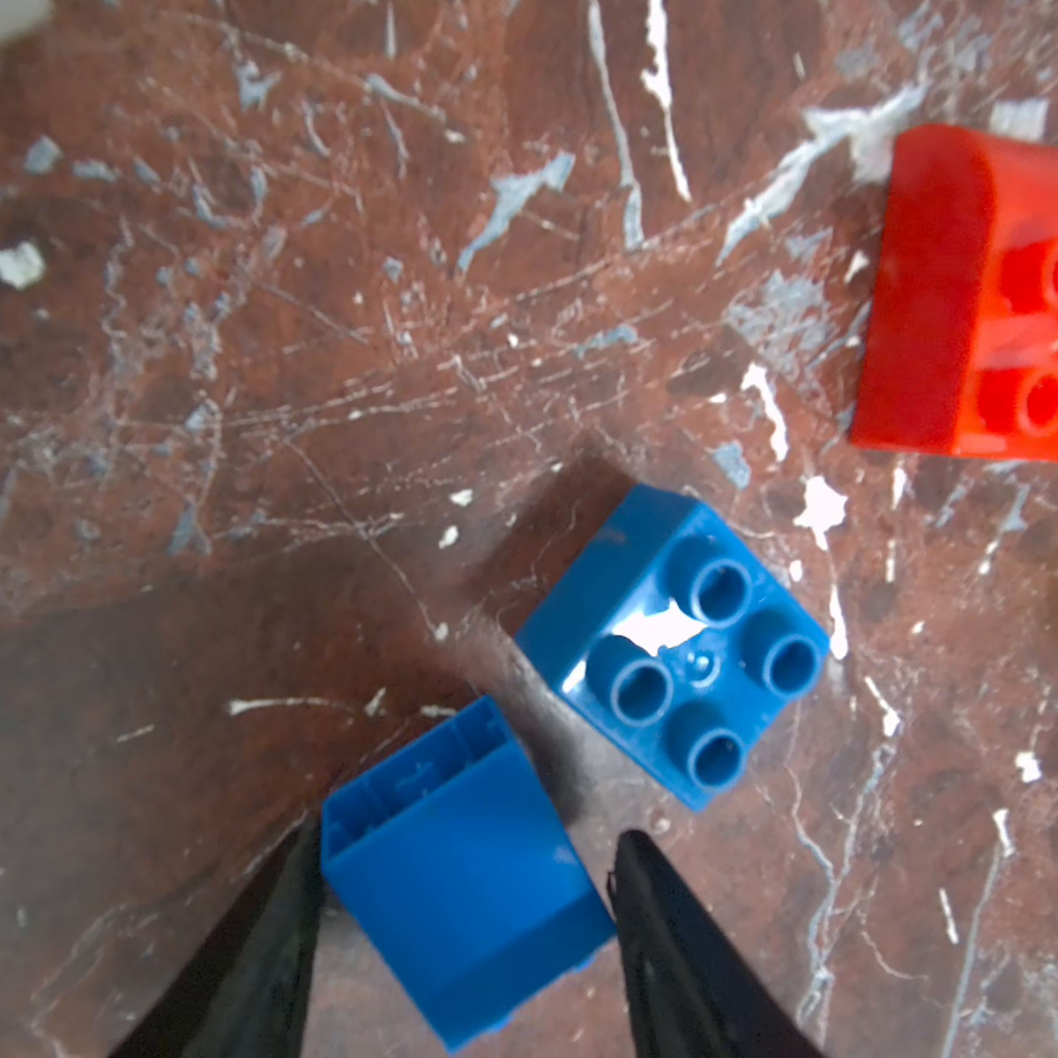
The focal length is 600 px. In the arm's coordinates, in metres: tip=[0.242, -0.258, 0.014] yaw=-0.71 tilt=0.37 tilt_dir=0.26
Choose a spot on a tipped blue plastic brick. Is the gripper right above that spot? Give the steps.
Tipped blue plastic brick: pixel (459, 878)
Where the gripper would land: (461, 869)
Error right in the image ≈ -0.002 m
Error up in the image ≈ 0.005 m
Image right, in the arm's axes = (cos(yaw), sin(yaw)) = (cos(-0.71), sin(-0.71)) = (0.758, -0.652)
Image up, in the arm's axes = (-sin(yaw), cos(yaw)) = (0.652, 0.758)
Move = error right · image right + error up · image up = -0.002 · (0.758, -0.652) + 0.005 · (0.652, 0.758) = (0.002, 0.005) m
Target = tip + move = (0.242, -0.258) + (0.002, 0.005) = (0.244, -0.253) m
Distance to move = √(0.002² + 0.005²) = 0.005 m
Lined up (within 0.02 m)? 0.005 < 0.02, so yes
